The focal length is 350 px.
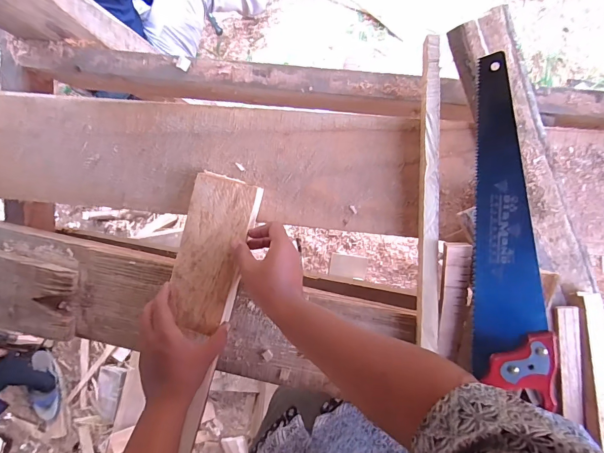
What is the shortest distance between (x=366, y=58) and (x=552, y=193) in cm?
154.0

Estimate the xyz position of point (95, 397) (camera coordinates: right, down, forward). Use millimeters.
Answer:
(-763, 638, 1347)

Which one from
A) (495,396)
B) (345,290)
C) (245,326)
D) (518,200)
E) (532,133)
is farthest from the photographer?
(345,290)

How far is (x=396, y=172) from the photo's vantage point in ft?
1.650

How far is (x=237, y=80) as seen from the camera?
0.555 meters

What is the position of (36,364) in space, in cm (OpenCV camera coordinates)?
(-99.4, 52.0, 137.0)

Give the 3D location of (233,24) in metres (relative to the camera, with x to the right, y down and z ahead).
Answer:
(-0.350, -1.034, 1.830)

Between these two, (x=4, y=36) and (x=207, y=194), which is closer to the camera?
(x=207, y=194)

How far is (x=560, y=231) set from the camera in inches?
18.09

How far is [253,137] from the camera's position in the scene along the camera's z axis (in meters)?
0.531

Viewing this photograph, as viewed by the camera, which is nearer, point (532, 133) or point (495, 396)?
point (495, 396)

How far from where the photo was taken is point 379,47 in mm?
1786

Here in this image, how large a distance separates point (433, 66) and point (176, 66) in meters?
0.386

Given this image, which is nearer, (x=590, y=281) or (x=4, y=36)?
(x=590, y=281)

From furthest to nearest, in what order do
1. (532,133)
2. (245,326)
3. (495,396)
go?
1. (245,326)
2. (532,133)
3. (495,396)

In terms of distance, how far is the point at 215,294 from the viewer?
0.519m

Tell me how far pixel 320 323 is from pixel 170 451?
23.0 centimetres

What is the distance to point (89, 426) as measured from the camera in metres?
1.382

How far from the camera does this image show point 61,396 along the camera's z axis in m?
1.384

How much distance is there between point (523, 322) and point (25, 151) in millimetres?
763

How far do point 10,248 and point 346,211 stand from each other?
1.807ft

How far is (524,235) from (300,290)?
11.18 inches

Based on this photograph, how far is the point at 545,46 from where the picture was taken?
1.792m
